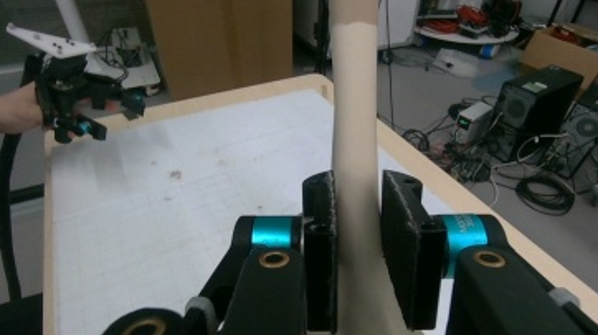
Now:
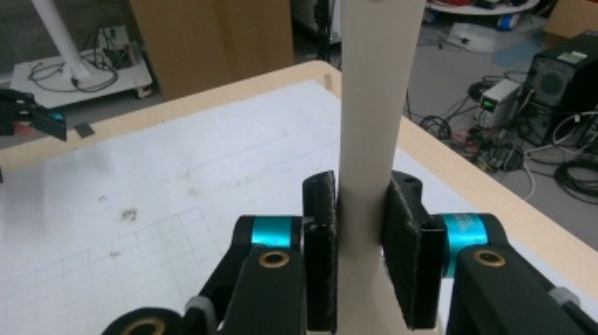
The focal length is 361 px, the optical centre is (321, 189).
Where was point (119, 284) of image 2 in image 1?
[174, 217]
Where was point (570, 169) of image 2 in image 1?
[530, 183]
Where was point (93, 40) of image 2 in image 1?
[106, 38]
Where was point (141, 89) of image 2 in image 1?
[149, 87]
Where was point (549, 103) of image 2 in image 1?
[514, 125]
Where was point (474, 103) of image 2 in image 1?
[452, 121]
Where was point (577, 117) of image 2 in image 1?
[536, 139]
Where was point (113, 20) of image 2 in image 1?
[124, 22]
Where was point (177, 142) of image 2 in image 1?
[207, 128]
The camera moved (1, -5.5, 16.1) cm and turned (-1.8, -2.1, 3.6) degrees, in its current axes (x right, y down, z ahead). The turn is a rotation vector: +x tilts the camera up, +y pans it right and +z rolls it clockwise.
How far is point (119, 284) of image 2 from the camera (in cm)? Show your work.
Match in image 1: (174, 217)
Lens distortion: small
Corrected for the turn = (174, 217) rotated by (1.8, 2.1, -3.6) degrees = (191, 214)
Parallax in x = 191 − 119 = 72 px
Pixels from centre = 191 − 321 = -130 px
Depth = (focal length × move right − pixels from centre × move ahead) / parallax = (361 × 1 − (-130) × 16.1) / 72 = (361 − (-2093)) / 72 = 2454 / 72 = 34.1 cm
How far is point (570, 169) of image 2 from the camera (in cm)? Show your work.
Match in image 1: (530, 183)
Lens distortion: small
Corrected for the turn = (530, 183) rotated by (1.8, 2.1, -3.6) degrees = (547, 158)
Parallax in x = 547 − 570 = -23 px
Pixels from centre = 547 − 321 = 226 px
Depth = (focal length × move right − pixels from centre × move ahead) / parallax = (361 × 1 − 226 × 16.1) / (-23) = (361 − 3638.6) / (-23) = -3277.6 / (-23) = 142.5 cm
